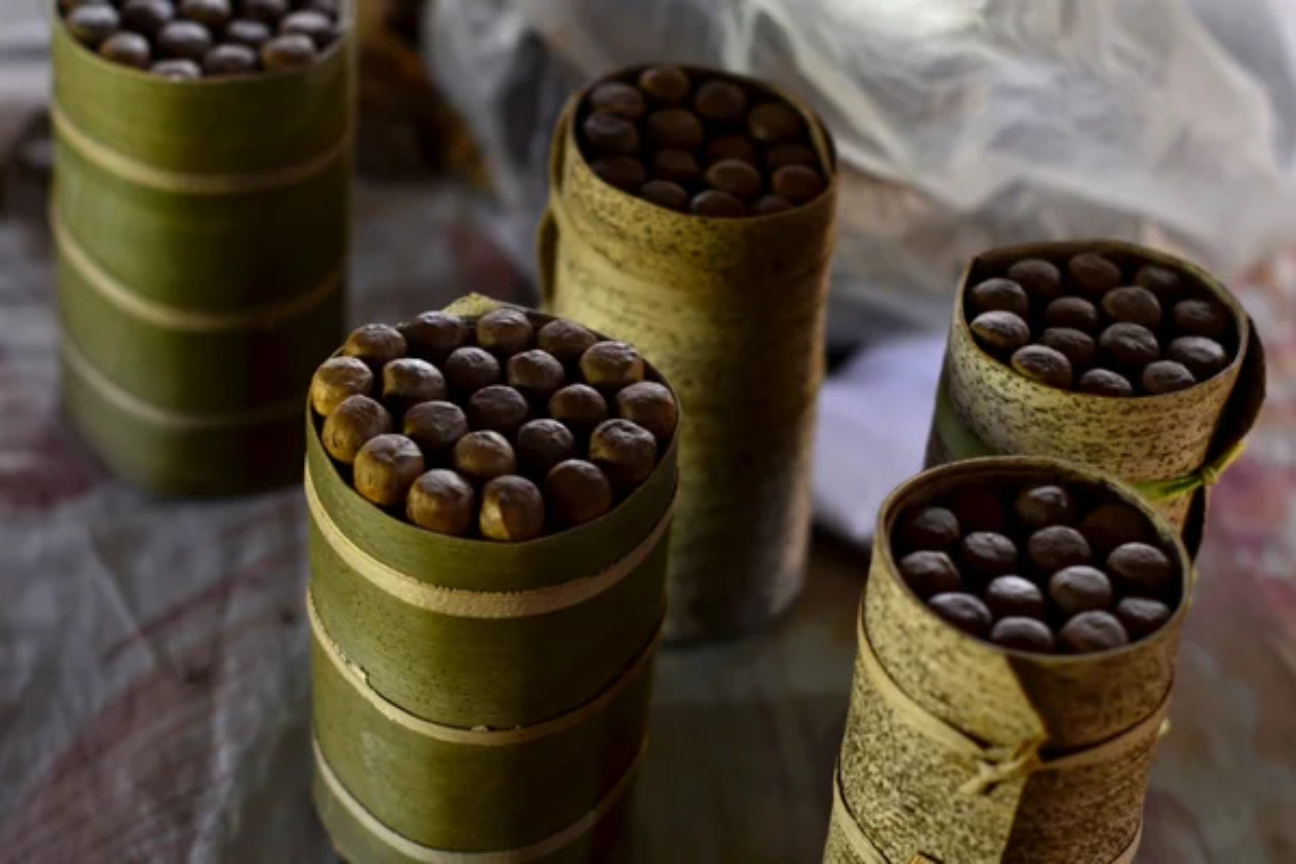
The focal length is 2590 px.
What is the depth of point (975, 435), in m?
0.734
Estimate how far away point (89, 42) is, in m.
0.822
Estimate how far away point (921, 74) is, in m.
0.859
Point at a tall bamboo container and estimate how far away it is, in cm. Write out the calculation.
Position in the image: (711, 361)
Edge pixels: (633, 72), (776, 616)
Apparent size = sqrt((776 - 633)^2 + (616 - 72)^2) = 562 px
True size: about 17.0 cm
Distance = focal length * true size / apparent size = 2590 * 17.0 / 562 = 78.3 cm
